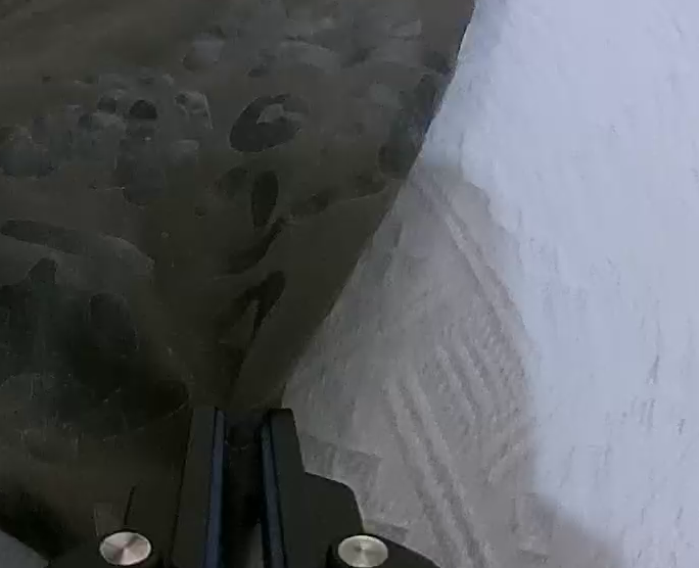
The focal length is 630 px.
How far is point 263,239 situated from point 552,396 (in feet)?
0.25

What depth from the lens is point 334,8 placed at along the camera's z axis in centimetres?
20.4

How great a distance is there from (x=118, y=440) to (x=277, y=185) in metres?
0.07

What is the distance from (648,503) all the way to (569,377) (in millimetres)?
34

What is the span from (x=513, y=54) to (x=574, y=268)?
0.313ft

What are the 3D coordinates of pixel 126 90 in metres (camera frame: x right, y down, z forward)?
(-0.069, -0.062, 0.182)

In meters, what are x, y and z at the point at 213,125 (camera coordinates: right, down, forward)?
(-0.038, -0.046, 0.173)

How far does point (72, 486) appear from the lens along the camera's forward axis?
112 mm

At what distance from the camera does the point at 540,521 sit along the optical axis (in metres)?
0.12

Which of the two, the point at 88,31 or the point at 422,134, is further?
the point at 88,31

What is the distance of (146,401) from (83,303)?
1.15 inches

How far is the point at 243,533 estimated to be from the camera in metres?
0.10

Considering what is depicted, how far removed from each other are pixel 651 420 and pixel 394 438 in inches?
2.35

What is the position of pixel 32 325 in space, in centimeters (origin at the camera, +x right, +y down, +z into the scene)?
(-7.3, 1.0, 13.2)

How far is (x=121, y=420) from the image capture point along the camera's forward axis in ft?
0.40

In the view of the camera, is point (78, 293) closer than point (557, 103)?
Yes

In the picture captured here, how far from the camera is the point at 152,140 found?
6.66 inches

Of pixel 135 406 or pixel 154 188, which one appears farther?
pixel 154 188

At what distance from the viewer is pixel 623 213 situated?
0.17m

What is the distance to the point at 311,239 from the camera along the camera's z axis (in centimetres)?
14.4

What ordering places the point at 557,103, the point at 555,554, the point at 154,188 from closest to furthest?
1. the point at 555,554
2. the point at 154,188
3. the point at 557,103

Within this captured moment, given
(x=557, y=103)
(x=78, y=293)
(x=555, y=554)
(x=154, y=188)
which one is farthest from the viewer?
(x=557, y=103)

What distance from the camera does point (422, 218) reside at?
16.5cm
